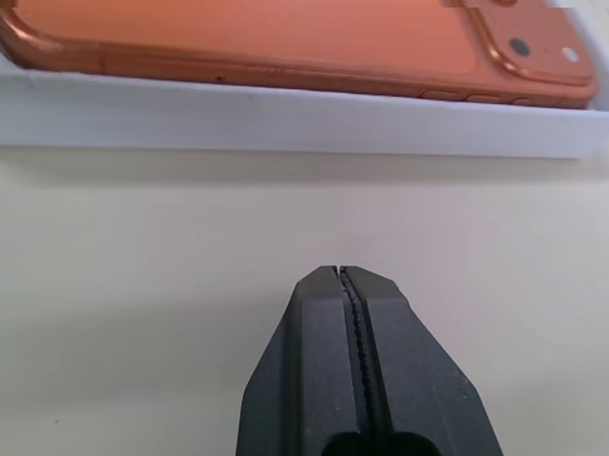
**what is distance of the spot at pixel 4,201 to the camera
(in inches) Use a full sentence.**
The distance between the lens and the spot at pixel 4,201 is 4 inches.

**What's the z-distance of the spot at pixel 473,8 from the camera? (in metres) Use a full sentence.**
Along the camera's viewing axis, the spot at pixel 473,8 is 0.16 metres out.

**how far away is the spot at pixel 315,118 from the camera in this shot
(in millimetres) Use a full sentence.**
Looking through the camera, the spot at pixel 315,118 is about 124 millimetres away.

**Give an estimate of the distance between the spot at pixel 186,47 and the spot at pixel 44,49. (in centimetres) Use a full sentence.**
The straight-line distance between the spot at pixel 186,47 and the spot at pixel 44,49 is 3 centimetres.

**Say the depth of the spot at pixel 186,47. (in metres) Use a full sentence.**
In camera coordinates, the spot at pixel 186,47 has a depth of 0.11 metres.

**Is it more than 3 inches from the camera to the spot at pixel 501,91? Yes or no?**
Yes.

